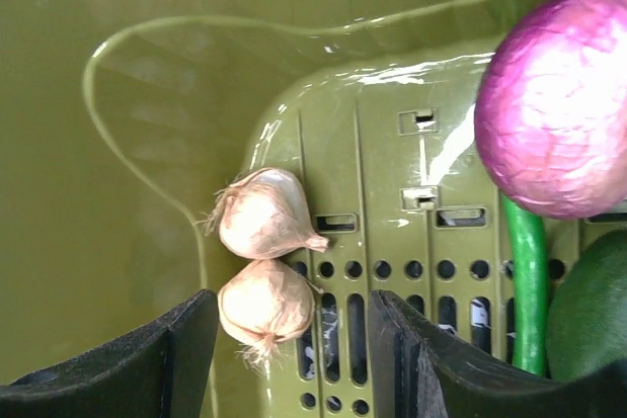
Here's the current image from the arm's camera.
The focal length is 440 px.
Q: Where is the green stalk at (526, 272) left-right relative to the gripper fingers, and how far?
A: Approximately 9.9 cm right.
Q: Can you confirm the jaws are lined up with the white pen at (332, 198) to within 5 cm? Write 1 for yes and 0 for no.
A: I can't find the white pen in this picture.
